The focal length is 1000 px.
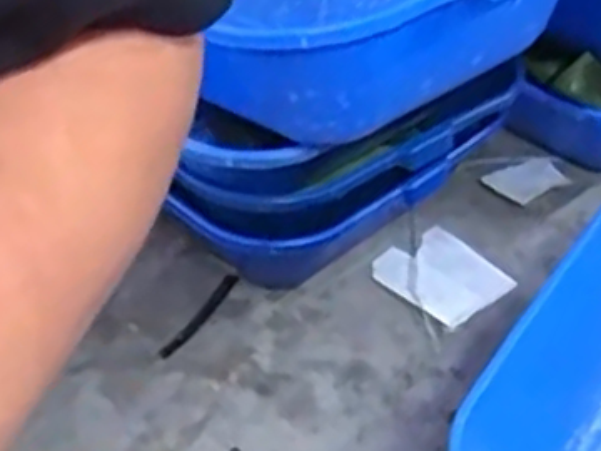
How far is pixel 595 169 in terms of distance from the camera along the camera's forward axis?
5.094ft

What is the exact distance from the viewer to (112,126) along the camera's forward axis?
0.29m

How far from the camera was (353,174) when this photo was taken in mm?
1194

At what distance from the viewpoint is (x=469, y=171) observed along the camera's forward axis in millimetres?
1509

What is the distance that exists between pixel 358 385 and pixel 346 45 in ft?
1.55

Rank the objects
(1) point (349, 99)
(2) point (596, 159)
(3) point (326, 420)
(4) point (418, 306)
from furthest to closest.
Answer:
(2) point (596, 159)
(4) point (418, 306)
(3) point (326, 420)
(1) point (349, 99)

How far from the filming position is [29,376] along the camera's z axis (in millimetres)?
253

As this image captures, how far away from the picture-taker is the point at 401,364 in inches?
49.01

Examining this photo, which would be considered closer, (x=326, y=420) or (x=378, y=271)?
(x=326, y=420)

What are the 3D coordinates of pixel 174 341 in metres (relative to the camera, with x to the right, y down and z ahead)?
(-0.156, 0.144, 1.283)

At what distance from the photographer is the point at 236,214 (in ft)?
3.74

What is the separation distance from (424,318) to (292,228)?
0.835 ft

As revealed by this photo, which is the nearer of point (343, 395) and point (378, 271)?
point (343, 395)

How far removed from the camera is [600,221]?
1.14 m

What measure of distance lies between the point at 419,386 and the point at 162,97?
95.1 cm

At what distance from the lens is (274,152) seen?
98.5cm

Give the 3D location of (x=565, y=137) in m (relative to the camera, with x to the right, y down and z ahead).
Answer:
(0.414, -0.136, 1.537)

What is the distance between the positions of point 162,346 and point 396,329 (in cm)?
29.4

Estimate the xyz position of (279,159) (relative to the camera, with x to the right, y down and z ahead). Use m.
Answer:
(-0.020, -0.067, 1.011)

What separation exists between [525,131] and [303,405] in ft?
2.09

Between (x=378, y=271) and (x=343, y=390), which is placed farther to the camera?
(x=378, y=271)

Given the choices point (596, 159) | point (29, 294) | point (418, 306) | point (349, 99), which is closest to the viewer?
point (29, 294)

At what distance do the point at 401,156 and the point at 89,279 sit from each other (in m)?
0.92
